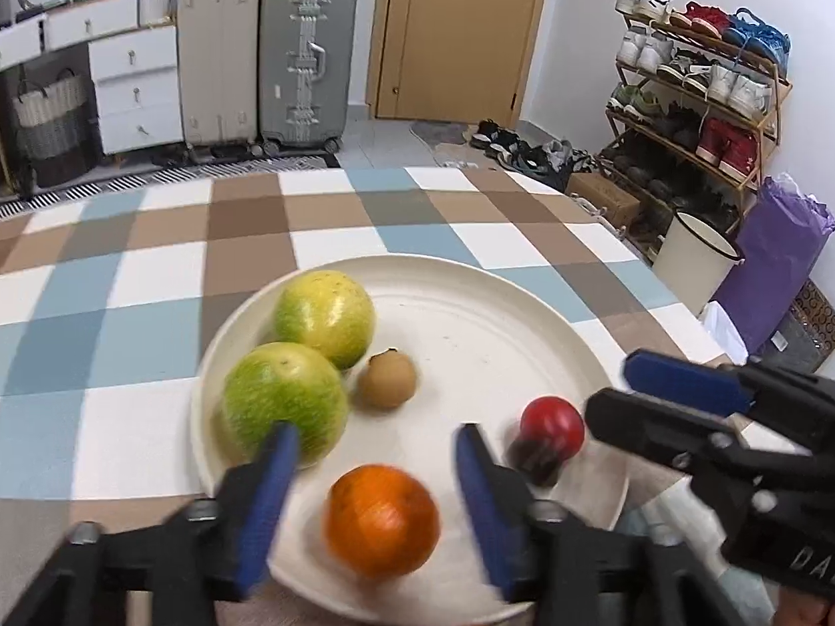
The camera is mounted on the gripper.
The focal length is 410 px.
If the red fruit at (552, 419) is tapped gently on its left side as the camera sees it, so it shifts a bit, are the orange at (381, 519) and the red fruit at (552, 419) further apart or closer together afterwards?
further apart

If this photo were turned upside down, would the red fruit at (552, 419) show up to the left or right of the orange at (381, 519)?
left

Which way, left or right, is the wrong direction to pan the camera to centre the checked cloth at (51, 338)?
right

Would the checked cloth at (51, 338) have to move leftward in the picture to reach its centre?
no

